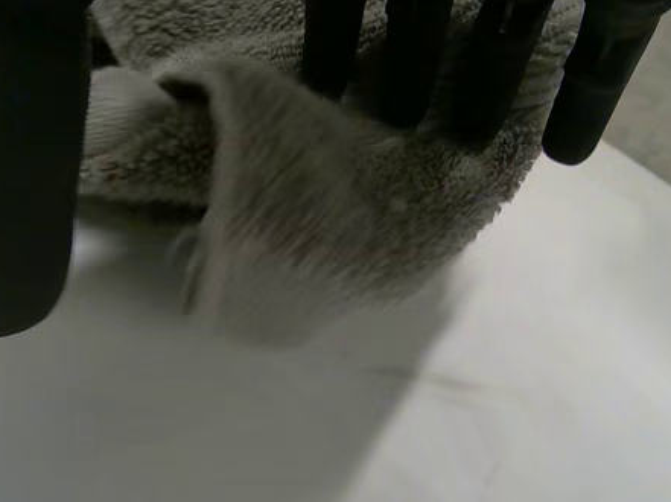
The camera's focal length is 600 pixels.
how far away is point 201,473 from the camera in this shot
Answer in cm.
12 centimeters

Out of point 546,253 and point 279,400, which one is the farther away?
point 546,253

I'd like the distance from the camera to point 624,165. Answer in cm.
55 centimeters

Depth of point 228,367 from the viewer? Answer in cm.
14 centimeters

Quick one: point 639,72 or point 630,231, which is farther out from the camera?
point 639,72

